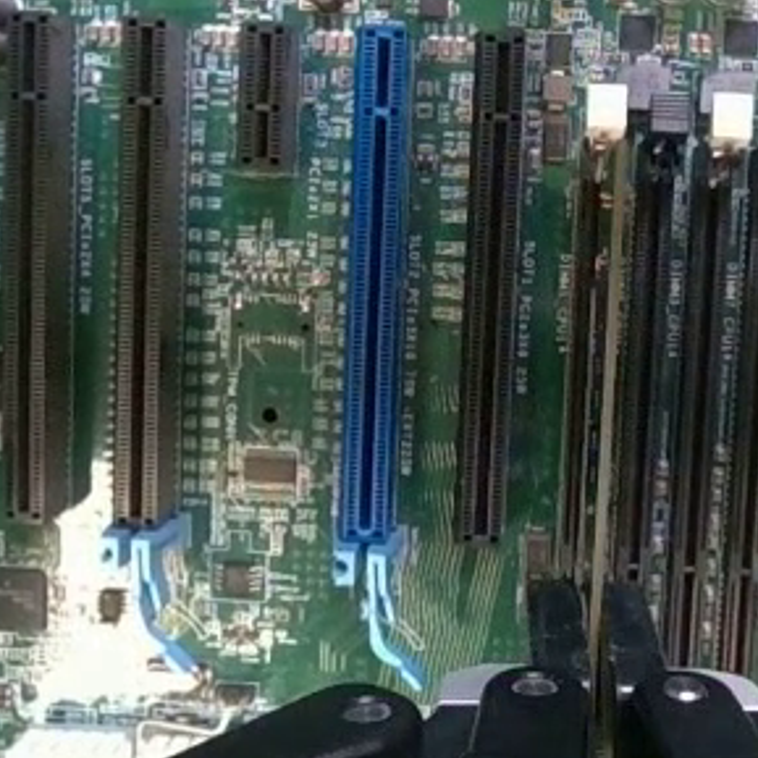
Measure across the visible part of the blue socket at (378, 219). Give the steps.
Real size ≈ 9.0 cm
Edge pixels: (366, 549), (386, 23)
Apparent size = √((386 − 366)² + (549 − 23)²) = 526 px
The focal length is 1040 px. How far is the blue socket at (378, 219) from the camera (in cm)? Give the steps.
Depth = focal length × real size / apparent size = 1040 × 9.0 / 526 = 17.8 cm
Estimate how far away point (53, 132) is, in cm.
17.8
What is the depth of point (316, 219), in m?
0.186
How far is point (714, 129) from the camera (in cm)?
16.7
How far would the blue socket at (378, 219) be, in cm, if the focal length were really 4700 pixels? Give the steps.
Depth = focal length × real size / apparent size = 4700 × 9.0 / 526 = 80.4 cm
